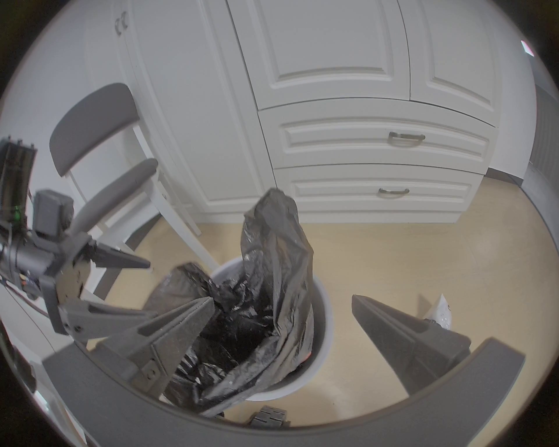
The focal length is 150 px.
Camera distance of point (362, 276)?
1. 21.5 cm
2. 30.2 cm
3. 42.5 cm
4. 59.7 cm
3
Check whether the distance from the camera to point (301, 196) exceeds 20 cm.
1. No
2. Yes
2
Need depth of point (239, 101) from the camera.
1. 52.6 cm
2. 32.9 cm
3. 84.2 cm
2
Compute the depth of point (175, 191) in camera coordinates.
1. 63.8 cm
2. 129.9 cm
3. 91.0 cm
1
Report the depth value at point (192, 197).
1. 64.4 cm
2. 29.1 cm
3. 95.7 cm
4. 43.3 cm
1
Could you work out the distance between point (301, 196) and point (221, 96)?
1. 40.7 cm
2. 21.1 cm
1
